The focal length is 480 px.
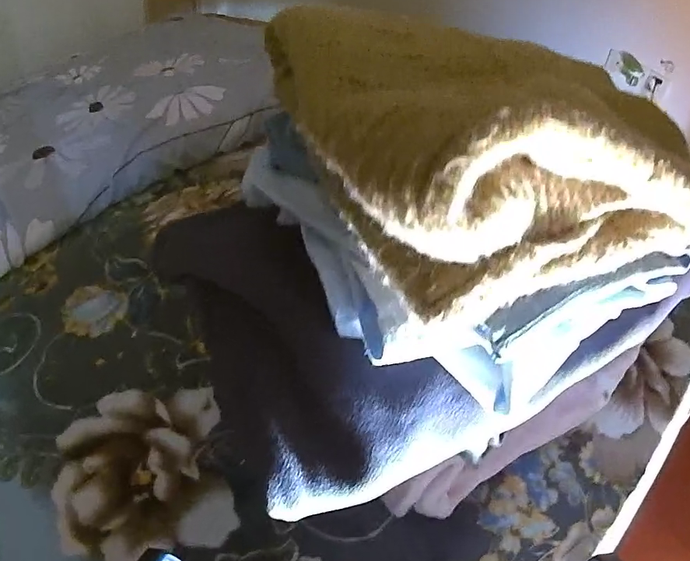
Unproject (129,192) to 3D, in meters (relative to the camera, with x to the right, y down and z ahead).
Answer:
(-0.271, -0.126, 0.564)

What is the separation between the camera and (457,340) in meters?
0.198

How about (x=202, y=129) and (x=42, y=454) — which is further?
(x=202, y=129)

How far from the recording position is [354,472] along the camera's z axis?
0.194 metres

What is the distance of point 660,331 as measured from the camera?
435 mm

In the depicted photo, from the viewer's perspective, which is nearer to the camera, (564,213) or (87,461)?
(564,213)

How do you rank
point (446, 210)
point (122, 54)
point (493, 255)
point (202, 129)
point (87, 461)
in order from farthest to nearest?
point (122, 54) → point (202, 129) → point (87, 461) → point (493, 255) → point (446, 210)

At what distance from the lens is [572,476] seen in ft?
1.037

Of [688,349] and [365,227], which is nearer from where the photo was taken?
[365,227]

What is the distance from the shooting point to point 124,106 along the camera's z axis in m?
0.756

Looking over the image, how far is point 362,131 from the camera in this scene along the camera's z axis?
0.154m

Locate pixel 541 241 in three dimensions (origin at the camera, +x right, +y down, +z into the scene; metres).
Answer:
(0.068, -0.016, 0.159)

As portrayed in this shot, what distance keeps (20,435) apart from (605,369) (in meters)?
0.492

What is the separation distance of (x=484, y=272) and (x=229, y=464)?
0.242 metres

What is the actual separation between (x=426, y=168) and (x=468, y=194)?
0.044 feet

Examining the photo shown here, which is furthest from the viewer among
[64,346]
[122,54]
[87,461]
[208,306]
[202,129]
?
[122,54]

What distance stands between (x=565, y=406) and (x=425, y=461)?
0.555ft

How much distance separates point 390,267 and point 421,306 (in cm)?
1.8

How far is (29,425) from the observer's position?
334 mm

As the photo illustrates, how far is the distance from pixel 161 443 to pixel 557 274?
0.293m

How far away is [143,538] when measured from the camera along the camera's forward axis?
270mm

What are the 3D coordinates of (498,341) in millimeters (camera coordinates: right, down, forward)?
(61, 23, 184)

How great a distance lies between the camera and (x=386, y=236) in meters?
0.171
